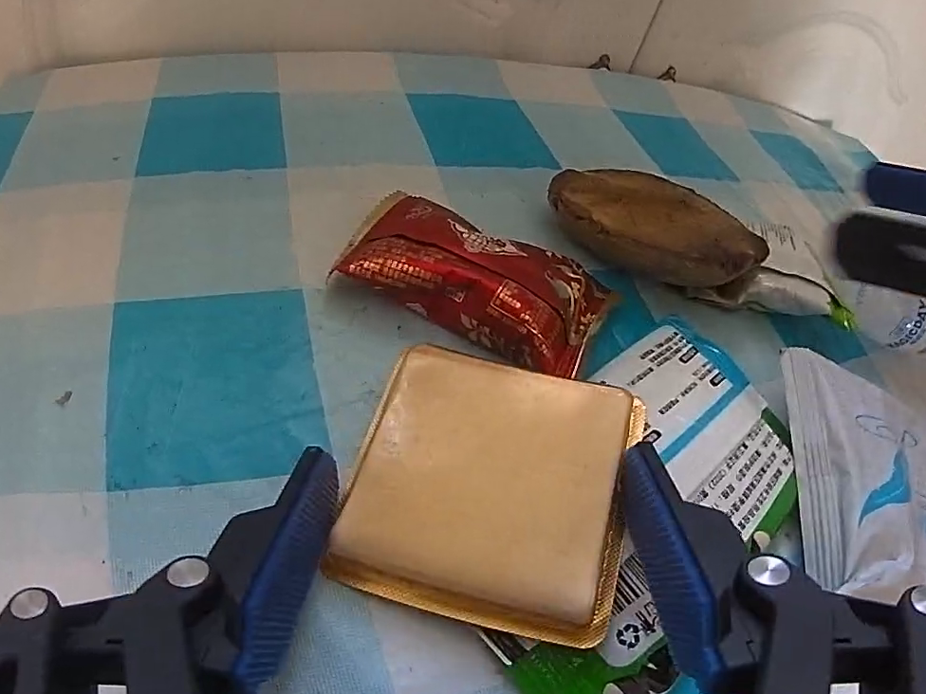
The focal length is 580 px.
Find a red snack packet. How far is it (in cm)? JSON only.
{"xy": [474, 283], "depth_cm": 15.5}
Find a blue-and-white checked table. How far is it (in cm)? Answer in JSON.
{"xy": [202, 374], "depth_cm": 13.5}
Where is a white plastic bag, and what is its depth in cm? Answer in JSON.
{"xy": [896, 498], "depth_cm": 13.2}
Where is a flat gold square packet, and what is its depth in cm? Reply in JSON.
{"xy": [488, 505], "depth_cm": 11.2}
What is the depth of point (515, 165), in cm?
23.0
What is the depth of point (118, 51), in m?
0.221
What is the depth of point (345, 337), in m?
0.155
